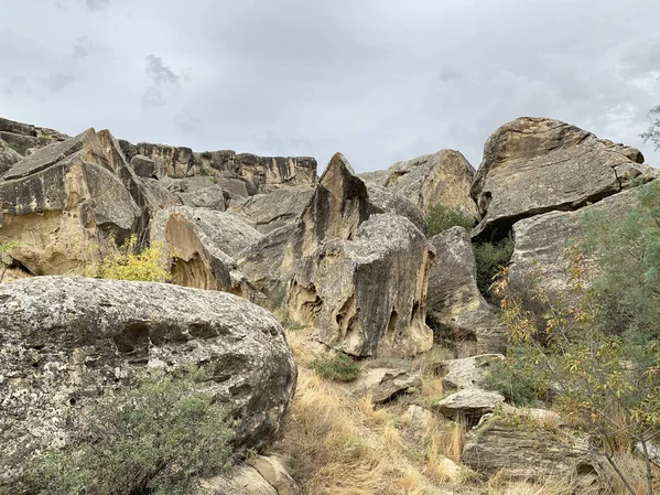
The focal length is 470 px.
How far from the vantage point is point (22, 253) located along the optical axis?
1211 centimetres

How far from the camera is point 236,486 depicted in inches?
148

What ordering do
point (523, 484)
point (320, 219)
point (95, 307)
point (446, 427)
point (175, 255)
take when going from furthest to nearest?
point (320, 219) → point (175, 255) → point (446, 427) → point (523, 484) → point (95, 307)

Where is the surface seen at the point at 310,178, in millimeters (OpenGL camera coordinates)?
(-2257, 7899, -53909)

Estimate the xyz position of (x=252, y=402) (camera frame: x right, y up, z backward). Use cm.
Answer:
(-73, -146, -445)

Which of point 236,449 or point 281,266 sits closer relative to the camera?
point 236,449

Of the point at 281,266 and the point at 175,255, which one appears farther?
the point at 281,266

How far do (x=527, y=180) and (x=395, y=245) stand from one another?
822 cm

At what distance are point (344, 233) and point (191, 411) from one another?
36.2 ft

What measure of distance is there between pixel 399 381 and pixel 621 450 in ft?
12.7

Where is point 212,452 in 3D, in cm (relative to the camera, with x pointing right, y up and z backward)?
(-83, -144, -334)

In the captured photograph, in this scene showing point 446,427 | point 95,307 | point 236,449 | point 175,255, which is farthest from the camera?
point 175,255

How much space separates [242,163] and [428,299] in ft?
145

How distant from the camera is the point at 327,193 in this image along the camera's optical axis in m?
14.5

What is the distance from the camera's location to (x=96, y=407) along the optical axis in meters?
3.22

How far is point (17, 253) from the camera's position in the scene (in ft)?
39.7

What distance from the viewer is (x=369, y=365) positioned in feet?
32.0

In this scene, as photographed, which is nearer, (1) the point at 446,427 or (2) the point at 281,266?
(1) the point at 446,427

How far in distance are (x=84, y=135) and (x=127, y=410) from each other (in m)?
12.5

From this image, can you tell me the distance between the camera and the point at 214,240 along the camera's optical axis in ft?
52.7

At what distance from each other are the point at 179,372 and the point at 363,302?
22.3ft

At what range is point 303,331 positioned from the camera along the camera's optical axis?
34.7ft

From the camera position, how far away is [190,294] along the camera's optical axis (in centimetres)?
465
